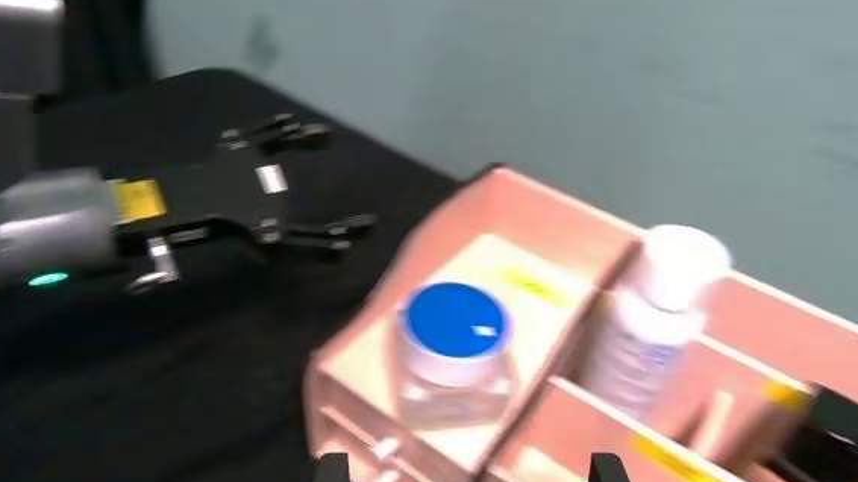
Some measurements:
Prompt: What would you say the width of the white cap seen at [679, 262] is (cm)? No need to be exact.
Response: ~4 cm

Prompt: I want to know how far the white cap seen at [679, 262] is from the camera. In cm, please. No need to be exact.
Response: ~26 cm

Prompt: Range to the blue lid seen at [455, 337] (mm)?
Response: ~280 mm

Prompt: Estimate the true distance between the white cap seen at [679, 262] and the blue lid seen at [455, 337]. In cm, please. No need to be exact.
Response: ~10 cm

